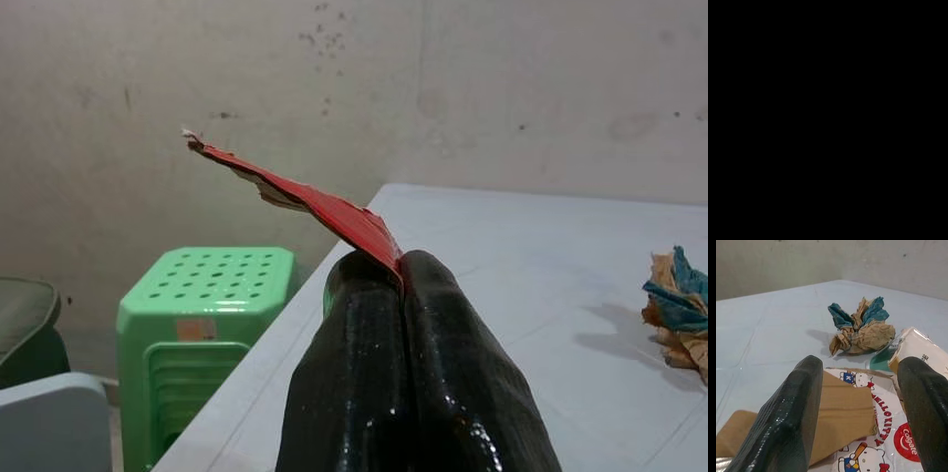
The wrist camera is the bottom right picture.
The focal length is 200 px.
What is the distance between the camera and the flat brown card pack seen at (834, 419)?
About 6.4 inches.
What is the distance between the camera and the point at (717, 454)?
About 5.5 inches.
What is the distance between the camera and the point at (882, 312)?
About 11.6 inches.
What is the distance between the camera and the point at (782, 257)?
About 35.5 inches.
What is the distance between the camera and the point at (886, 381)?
About 8.4 inches.
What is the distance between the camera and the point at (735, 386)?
About 8.1 inches.
